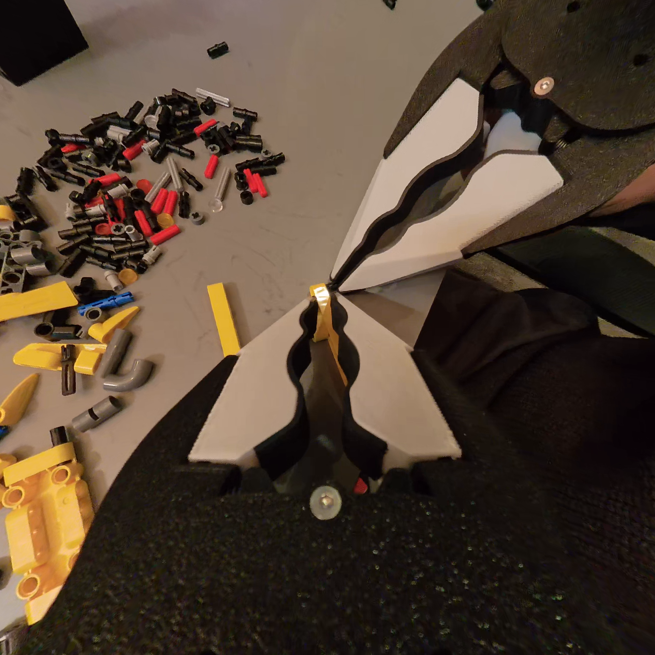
Depth comparison of the surface at (533,95) and the surface at (133,252): the farther is the surface at (133,252).
In this image, the depth of the flat yellow strip near (223,319) is roughly 140 millimetres.
Seen from the camera, the surface at (590,284) lies at a depth of 300 millimetres.
